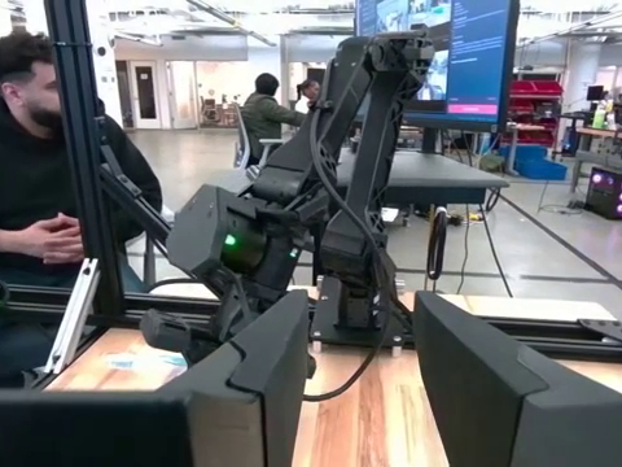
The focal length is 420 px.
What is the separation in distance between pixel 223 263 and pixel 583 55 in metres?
5.634

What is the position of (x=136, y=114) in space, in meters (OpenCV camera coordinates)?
(-1.958, -1.333, 4.752)

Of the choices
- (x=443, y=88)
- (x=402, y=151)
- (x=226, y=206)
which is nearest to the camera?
(x=226, y=206)

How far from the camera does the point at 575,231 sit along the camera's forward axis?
379.7 cm

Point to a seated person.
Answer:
(3, 195)

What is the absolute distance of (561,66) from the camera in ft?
15.446

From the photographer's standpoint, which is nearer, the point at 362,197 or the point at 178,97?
the point at 362,197

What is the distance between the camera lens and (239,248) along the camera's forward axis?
1.204ft

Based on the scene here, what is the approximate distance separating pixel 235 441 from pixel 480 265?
10.557 feet

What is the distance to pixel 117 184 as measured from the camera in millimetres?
546

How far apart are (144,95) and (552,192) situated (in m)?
4.964

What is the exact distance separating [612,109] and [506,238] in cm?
226.2

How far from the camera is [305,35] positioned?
4.657 m

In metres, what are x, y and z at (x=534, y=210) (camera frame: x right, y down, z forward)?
(2.375, -0.241, 4.382)

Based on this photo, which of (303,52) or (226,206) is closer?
(226,206)

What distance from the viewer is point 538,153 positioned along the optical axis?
527.8cm

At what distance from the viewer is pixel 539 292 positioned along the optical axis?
104.70 inches

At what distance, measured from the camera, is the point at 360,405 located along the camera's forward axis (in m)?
0.466
